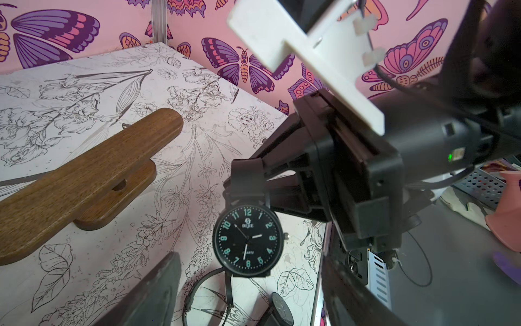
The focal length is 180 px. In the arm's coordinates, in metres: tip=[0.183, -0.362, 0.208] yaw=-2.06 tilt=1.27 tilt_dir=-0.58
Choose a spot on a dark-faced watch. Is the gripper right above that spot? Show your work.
Dark-faced watch: pixel (277, 316)
Going straight down, the gripper lands at: (245, 271)
Error right in the picture: about 0.084 m
Error up in the picture: about 0.002 m
Picture right, in the arm's axes = (cos(yaw), sin(yaw)) = (cos(-2.06), sin(-2.06)) = (-0.470, -0.883)
Picture up, in the arm's axes = (-sin(yaw), cos(yaw)) = (0.883, -0.470)
Move = error right * picture right + error up * picture up = 0.084 * (-0.470, -0.883) + 0.002 * (0.883, -0.470) = (-0.038, -0.075) m
Target = tip + move = (0.183, -0.362) + (-0.038, -0.075) = (0.145, -0.437) m
Distance to move = sqrt((-0.038)^2 + (-0.075)^2) = 0.084 m
Lined up (within 0.02 m)? 0.084 >= 0.02, so no
